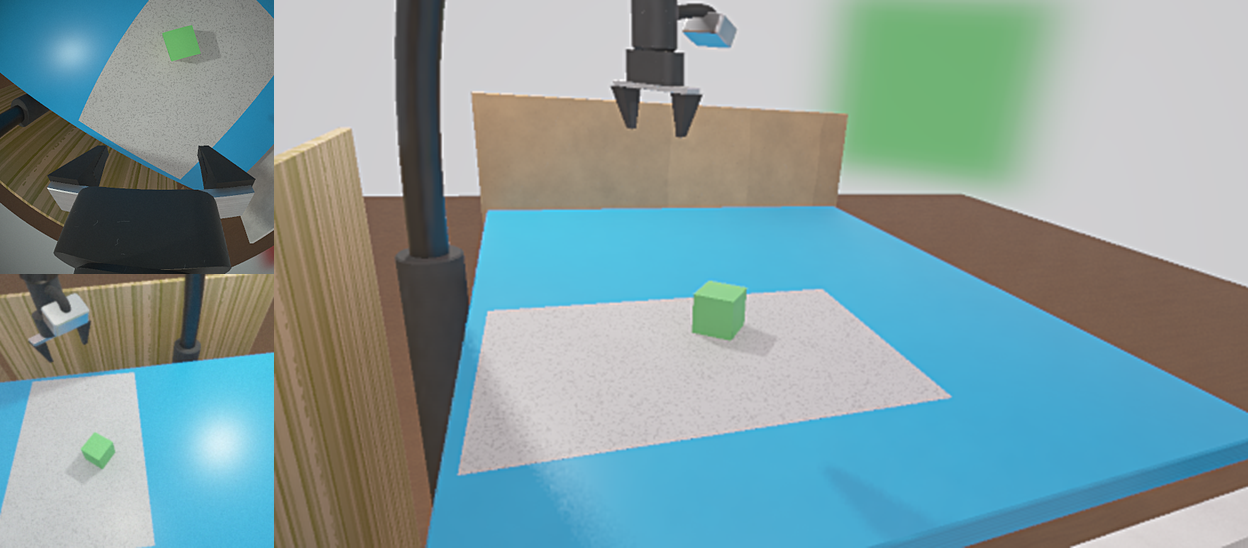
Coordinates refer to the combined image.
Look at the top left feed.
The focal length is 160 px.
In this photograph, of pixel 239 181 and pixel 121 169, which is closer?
pixel 239 181

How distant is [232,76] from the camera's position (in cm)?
28.7

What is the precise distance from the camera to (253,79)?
0.278 m

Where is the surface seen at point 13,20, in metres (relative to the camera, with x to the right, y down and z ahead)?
(-0.368, -0.310, 0.288)

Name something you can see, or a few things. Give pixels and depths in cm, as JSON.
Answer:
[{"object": "cube", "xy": [181, 43], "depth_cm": 23.3}]

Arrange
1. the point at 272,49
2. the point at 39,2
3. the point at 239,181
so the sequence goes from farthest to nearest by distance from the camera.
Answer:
the point at 39,2, the point at 272,49, the point at 239,181

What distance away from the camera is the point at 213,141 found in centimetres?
36.9

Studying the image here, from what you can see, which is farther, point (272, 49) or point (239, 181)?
point (272, 49)

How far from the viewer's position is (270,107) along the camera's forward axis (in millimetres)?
297

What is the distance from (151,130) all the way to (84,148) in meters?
0.396

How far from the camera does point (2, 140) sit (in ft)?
1.504

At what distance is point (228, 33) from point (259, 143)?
295 mm

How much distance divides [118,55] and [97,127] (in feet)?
0.589

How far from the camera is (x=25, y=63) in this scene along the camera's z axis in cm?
34.6

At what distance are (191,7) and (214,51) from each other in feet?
0.337

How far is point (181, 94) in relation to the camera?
1.074 ft

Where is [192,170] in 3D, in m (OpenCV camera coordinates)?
(0.150, 0.095, 0.422)

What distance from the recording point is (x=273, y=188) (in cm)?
39.0
